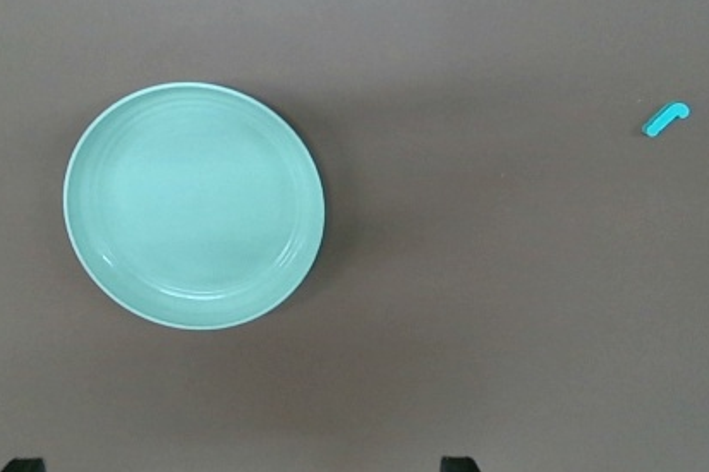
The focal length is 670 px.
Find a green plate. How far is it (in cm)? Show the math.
Pixel: (191, 187)
Edge pixels: (64, 205), (323, 205)
Apparent size = 323 − 64 = 259 px
True size ≈ 19.7 cm
Depth = focal length × true size / apparent size = 670 × 19.7 / 259 = 51.0 cm
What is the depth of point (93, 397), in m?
0.592
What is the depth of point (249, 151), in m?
0.509
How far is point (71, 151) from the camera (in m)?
0.517
